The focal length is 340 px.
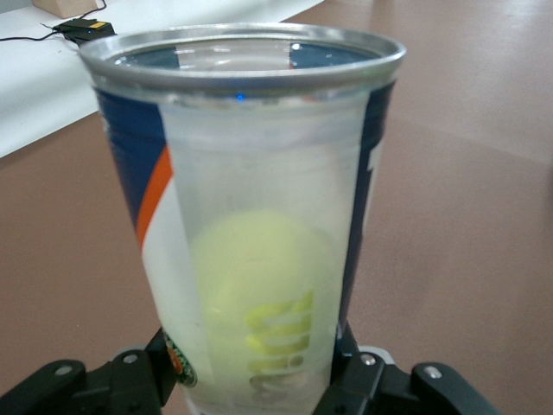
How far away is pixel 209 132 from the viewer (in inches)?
2.75

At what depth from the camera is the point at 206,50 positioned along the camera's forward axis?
0.118m

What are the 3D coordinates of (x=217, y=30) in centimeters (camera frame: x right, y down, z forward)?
(-2.2, -6.3, 11.6)

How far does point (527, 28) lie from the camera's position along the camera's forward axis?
2.097ft

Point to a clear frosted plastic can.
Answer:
(251, 217)

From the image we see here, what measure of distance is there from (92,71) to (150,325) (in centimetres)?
21.7

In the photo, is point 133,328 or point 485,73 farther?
point 485,73

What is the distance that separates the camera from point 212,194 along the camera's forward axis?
0.077 m

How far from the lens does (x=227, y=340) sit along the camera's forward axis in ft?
0.330

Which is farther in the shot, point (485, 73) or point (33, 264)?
point (485, 73)

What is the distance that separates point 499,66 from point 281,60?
0.566 m

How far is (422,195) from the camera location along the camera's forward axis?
0.333 m

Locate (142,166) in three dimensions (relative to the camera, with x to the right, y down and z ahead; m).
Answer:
(-0.032, -0.010, 0.078)

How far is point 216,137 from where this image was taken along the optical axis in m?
0.070

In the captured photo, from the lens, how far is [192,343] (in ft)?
0.344

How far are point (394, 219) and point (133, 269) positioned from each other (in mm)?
238

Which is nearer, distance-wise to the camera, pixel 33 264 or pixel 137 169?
pixel 137 169

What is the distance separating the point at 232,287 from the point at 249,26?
90 millimetres
